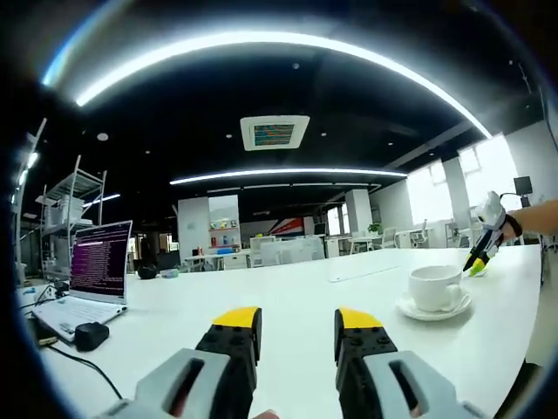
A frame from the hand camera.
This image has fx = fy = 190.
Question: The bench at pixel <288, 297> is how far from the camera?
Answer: around 477 mm

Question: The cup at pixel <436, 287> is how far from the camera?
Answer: around 198 mm

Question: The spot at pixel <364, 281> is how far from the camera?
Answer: around 528 mm

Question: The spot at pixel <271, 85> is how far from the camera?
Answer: around 1679 mm

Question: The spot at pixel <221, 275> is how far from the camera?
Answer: around 920 mm

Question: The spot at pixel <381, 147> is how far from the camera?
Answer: around 3316 mm

